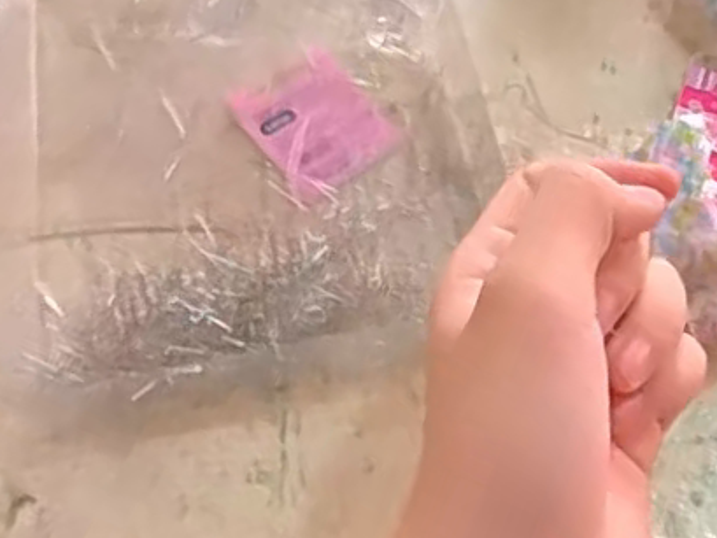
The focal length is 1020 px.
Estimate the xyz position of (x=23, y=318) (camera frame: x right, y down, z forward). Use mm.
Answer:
(-111, 15, 361)

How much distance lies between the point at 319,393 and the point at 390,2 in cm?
17.5

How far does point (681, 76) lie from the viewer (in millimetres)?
404

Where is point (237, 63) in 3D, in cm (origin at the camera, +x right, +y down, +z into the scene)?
(-4.8, -8.4, 41.0)

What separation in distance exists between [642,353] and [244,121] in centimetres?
20.3

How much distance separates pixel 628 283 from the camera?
245 mm

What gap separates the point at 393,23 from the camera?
418 millimetres

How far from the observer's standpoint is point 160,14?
1.394ft

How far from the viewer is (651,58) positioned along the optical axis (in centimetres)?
41.0

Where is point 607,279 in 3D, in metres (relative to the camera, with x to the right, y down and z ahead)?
(0.060, 0.002, 0.241)

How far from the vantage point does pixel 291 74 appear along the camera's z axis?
0.41m

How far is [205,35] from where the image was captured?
0.42m

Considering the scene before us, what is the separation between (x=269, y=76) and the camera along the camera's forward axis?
40.6 centimetres

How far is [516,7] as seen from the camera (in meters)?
0.42
